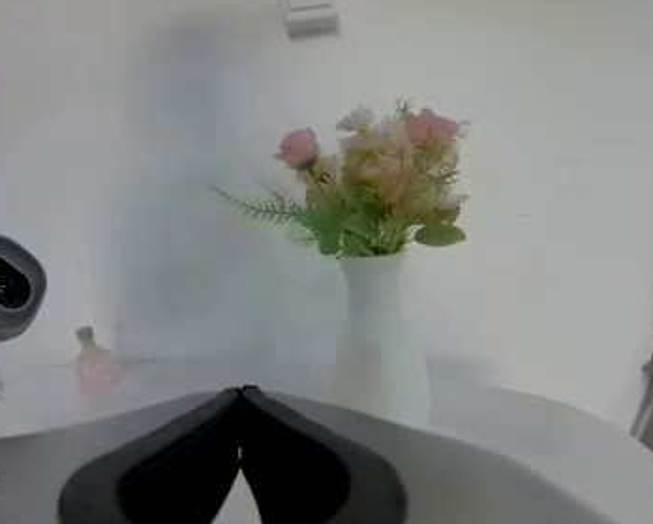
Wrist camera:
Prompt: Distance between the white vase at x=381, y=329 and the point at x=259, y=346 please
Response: Close to 303 mm.

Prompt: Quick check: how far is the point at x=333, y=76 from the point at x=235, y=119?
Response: It comes to 174 mm.

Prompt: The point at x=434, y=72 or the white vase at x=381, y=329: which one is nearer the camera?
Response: the white vase at x=381, y=329

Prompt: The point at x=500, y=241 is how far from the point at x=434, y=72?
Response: ~307 mm

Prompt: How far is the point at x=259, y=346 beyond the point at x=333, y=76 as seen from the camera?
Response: About 62 mm.

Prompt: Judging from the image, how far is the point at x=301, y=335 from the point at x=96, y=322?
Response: 402 mm

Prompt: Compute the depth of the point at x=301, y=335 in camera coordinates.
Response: 480 mm, roughly.

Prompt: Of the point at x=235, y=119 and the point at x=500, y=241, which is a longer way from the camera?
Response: Looks like the point at x=500, y=241.

